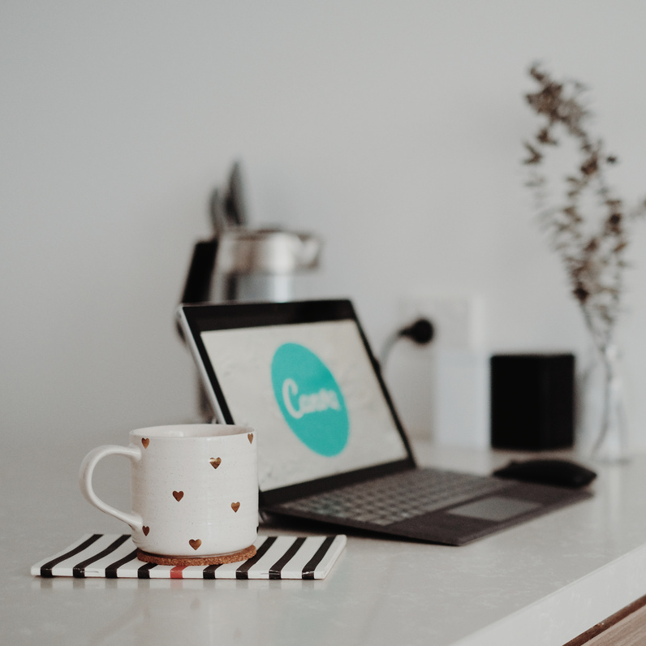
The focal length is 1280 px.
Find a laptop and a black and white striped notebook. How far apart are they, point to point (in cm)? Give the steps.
Laptop: pixel (338, 428), depth ≈ 121.8 cm
Black and white striped notebook: pixel (260, 566), depth ≈ 90.6 cm
Difference across the image ≈ 7.8 cm
Depth difference = 121.8 - 90.6 = 31.2 cm
Straight-line distance = sqrt(difference across the image^2 + depth difference^2) = sqrt(7.8^2 + 31.2^2) = 32.2 cm
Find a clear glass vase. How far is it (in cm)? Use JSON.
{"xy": [603, 408], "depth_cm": 139.9}
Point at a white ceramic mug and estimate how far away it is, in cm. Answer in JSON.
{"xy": [187, 488], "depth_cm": 90.7}
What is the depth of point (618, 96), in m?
1.458
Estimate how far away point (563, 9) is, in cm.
150.4
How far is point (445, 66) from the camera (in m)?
1.605
